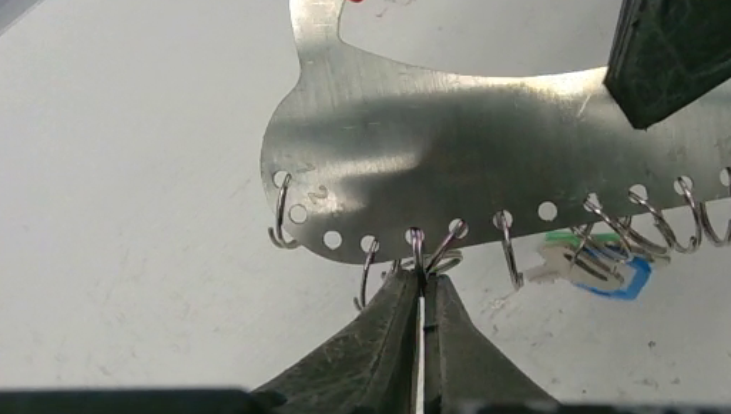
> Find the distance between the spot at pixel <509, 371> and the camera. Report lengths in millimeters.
83 millimeters, roughly.
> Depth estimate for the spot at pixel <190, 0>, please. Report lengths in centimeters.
Its depth is about 46.6 centimeters.
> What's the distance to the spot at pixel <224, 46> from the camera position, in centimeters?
The spot at pixel <224, 46> sits about 44.7 centimeters away.
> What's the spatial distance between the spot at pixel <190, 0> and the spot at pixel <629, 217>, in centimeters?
Best guess: 41.3 centimeters.
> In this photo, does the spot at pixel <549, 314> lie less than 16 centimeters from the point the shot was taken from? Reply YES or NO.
NO
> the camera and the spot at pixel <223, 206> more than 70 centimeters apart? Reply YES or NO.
NO
